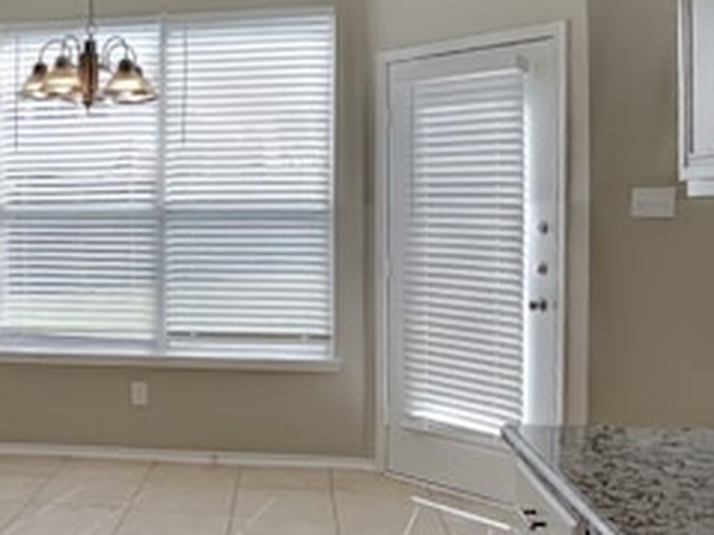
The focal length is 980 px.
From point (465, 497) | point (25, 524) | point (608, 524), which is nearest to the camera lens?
point (608, 524)

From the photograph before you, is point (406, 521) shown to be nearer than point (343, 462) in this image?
Yes

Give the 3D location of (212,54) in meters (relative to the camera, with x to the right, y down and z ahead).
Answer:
(-0.77, -1.13, 5.15)

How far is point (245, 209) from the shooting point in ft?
17.1

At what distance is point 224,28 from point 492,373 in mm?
2199

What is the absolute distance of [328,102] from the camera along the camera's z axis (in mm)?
5204

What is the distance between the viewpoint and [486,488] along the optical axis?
486 cm

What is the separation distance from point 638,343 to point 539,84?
3.87 feet

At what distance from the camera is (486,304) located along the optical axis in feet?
15.9

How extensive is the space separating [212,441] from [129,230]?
1.23m

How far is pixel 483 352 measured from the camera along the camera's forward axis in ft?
15.9

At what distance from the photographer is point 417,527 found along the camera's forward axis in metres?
4.43

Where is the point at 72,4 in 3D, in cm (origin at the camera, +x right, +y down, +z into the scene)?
(-153, -144, 513)

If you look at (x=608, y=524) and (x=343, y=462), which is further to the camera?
(x=343, y=462)

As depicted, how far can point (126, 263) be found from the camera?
5217 mm

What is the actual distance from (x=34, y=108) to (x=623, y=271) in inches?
119

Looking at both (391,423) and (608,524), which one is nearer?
(608,524)

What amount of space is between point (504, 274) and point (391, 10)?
1452 millimetres

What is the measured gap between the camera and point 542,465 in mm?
1985

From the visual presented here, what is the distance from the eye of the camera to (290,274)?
17.2ft

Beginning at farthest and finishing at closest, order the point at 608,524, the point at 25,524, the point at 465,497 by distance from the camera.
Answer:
the point at 465,497
the point at 25,524
the point at 608,524

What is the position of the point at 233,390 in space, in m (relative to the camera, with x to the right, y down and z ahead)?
(-0.67, 0.66, 5.27)

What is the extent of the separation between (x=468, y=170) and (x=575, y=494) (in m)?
3.20
